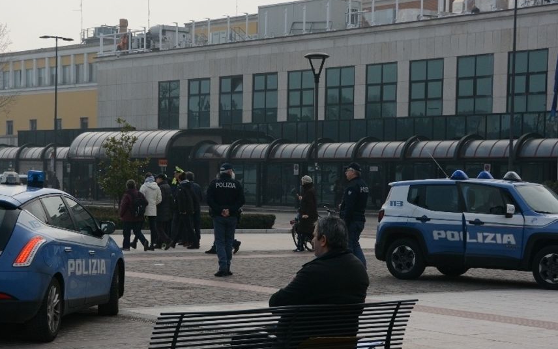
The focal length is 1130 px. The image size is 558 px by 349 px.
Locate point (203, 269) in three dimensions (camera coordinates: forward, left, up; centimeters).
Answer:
(2094, 141, -176)

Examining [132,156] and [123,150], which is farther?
[132,156]

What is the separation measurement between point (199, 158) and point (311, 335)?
2252 inches

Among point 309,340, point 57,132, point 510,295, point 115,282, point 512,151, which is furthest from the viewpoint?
point 57,132

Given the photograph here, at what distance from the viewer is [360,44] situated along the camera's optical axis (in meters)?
62.8

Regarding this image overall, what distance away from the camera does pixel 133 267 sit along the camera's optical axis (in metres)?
20.9

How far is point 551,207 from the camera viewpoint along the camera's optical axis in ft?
61.6

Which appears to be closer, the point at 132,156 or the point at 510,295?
the point at 510,295

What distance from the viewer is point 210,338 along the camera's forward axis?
265 inches

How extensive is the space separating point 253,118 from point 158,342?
204ft

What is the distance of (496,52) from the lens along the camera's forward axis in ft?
185

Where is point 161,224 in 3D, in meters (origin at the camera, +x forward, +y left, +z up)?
(26.37, 2.76, -1.16)

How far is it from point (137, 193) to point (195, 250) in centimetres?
244

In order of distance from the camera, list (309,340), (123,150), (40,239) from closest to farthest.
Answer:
(309,340) → (40,239) → (123,150)

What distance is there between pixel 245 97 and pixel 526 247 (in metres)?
51.4

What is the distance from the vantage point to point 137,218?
24.9 metres

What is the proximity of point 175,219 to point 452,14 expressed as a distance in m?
35.7

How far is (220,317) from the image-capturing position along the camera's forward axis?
6838 millimetres

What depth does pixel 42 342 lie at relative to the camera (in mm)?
11005

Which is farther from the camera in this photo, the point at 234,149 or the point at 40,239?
the point at 234,149

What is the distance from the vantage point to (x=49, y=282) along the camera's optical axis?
10.9 m

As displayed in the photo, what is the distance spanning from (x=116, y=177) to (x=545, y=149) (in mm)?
21739

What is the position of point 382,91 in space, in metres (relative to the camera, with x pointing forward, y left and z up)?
(61.52, -5.64, 4.50)
